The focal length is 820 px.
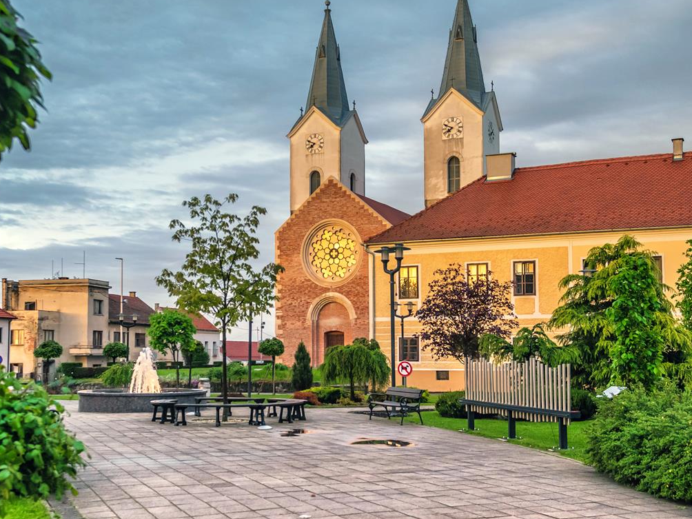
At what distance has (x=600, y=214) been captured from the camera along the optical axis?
36.4 metres

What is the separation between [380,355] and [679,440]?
1938 cm

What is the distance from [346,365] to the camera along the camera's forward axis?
28417mm

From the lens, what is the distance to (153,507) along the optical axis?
30.1ft

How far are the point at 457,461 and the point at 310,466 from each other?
7.83 ft

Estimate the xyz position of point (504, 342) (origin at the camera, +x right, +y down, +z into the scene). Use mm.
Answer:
(3985, 2089, 20399)

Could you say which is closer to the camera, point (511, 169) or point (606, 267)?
point (606, 267)

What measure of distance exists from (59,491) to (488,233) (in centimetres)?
3355

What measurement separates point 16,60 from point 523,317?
34743 mm

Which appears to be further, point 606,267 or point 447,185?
point 447,185

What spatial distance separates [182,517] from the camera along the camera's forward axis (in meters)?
8.59

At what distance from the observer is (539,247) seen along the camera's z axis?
36603mm

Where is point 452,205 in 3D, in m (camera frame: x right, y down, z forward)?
(5.30, -2.70, 40.40)

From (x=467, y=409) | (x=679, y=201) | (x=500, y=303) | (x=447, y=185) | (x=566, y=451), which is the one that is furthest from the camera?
(x=447, y=185)

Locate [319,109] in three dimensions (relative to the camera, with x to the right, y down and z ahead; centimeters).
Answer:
(-178, -1014, 5520)

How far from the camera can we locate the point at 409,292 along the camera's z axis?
128 ft

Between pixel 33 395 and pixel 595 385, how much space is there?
1765cm

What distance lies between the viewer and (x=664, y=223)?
34.7 m

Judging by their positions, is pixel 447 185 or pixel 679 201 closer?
pixel 679 201

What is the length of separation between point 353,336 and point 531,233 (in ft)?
47.0

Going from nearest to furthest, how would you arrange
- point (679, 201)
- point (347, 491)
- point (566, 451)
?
point (347, 491) → point (566, 451) → point (679, 201)

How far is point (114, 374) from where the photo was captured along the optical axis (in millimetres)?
30646

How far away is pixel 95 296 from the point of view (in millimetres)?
69981
